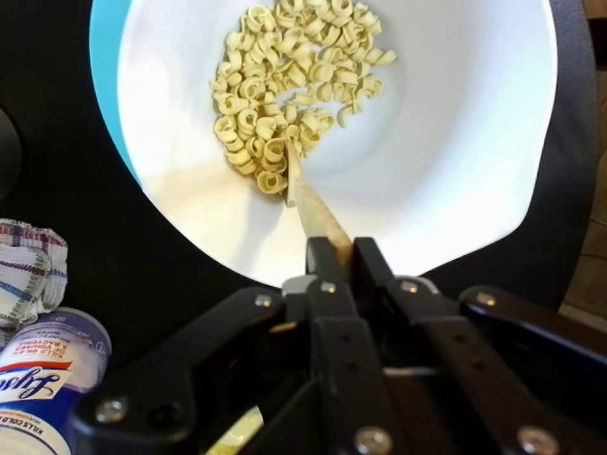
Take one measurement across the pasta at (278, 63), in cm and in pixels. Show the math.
True size ~ 12.6 cm
Edges: (240, 26), (339, 124)
Size in pixels = sqrt((339 - 240)**2 + (124 - 26)**2) = 139 px
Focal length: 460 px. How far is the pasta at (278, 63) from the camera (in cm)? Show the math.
Distance from the camera = focal length * true size / size in pixels = 460 * 12.6 / 139 = 41.7 cm
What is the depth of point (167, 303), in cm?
53.9
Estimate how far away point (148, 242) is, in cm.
50.9
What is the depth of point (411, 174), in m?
0.395
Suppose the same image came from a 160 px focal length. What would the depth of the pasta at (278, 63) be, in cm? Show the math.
Distance from the camera = focal length * true size / size in pixels = 160 * 12.6 / 139 = 14.5 cm
